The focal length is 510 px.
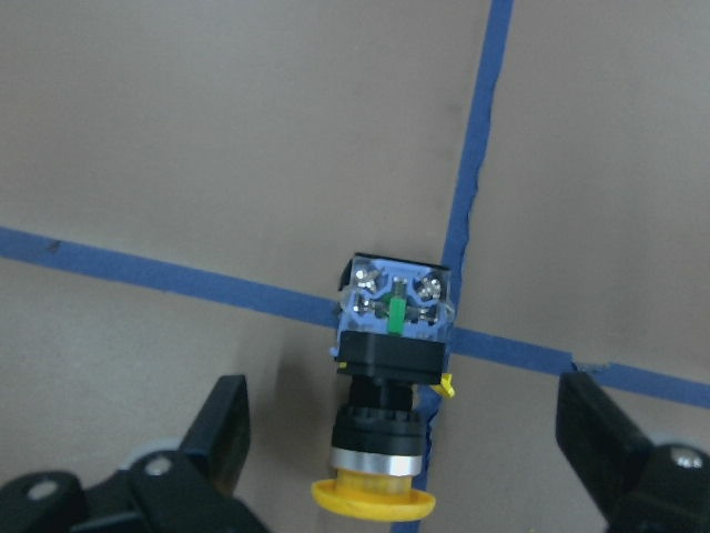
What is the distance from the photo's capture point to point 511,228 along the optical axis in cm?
20.5

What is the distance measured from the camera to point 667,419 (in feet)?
0.649

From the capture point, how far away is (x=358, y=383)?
153 mm

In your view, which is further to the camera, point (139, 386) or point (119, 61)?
point (119, 61)

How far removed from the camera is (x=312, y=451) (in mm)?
173

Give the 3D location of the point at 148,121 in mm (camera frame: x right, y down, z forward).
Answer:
(-78, -53, 189)

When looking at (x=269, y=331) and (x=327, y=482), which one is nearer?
(x=327, y=482)

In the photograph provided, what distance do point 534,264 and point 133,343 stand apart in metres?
0.150

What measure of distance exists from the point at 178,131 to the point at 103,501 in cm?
13.4

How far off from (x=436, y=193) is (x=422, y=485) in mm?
108

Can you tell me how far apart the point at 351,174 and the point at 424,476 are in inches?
4.44

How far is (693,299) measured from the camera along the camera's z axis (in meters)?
0.212

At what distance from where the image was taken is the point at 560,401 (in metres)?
0.142

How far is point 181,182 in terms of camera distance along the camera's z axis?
0.610 ft

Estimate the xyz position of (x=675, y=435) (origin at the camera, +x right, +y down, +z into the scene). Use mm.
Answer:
(121, 66, 197)

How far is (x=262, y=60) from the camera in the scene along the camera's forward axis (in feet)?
0.664

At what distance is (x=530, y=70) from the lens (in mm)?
224

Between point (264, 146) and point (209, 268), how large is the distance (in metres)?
0.051

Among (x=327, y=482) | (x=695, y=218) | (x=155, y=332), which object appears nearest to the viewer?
(x=327, y=482)

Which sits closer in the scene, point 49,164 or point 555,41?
point 49,164

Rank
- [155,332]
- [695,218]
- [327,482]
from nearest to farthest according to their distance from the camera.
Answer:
1. [327,482]
2. [155,332]
3. [695,218]

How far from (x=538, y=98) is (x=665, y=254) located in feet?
0.278

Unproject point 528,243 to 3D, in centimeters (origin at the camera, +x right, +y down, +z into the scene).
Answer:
(6.7, -0.9, 20.5)
